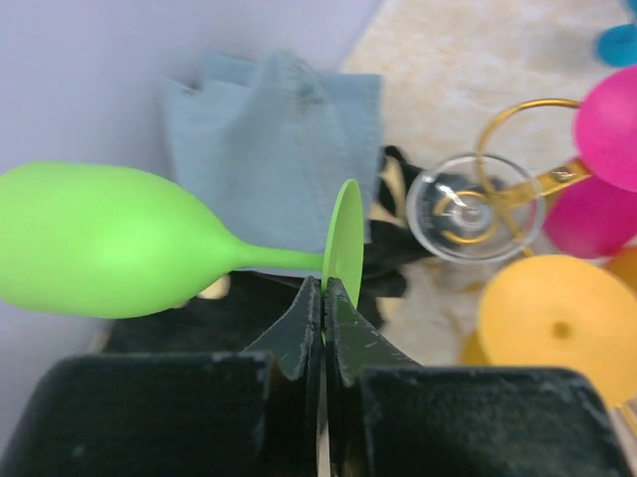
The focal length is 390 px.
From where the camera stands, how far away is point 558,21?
60.3 centimetres

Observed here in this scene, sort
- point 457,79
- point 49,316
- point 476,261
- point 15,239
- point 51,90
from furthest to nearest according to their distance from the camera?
point 457,79 → point 49,316 → point 51,90 → point 476,261 → point 15,239

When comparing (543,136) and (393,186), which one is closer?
(393,186)

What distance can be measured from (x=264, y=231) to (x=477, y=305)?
1.011ft

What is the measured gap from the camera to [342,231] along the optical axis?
166mm

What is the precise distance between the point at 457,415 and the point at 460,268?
1.777 feet

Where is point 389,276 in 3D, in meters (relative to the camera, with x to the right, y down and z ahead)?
(0.085, 0.048, 0.499)

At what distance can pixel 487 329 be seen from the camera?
0.632ft

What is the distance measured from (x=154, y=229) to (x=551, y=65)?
0.659 meters

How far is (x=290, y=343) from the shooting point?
0.086 meters

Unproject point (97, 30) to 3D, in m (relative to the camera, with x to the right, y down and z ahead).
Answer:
(-0.227, -0.209, 0.385)

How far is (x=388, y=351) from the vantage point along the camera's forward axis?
3.23 inches

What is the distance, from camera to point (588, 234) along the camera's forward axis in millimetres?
302

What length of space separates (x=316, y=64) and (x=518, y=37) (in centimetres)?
33.1

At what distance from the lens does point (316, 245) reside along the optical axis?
39.7 cm

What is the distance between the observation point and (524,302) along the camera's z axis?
19.5 cm

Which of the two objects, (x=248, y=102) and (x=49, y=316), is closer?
(x=248, y=102)

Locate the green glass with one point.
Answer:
(101, 243)
